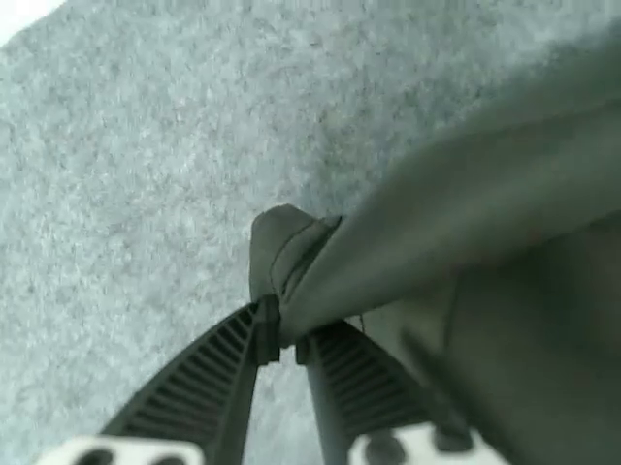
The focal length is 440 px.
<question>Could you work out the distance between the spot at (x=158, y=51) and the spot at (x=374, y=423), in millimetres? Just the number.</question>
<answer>205</answer>
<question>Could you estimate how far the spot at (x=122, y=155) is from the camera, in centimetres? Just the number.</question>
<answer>22.4</answer>
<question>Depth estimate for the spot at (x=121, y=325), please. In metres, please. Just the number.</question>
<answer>0.223</answer>
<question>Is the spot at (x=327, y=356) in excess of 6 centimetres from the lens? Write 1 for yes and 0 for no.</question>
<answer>1</answer>
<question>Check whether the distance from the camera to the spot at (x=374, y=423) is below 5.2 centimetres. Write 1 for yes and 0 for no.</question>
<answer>0</answer>
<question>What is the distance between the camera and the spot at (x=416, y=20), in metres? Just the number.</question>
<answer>0.185</answer>
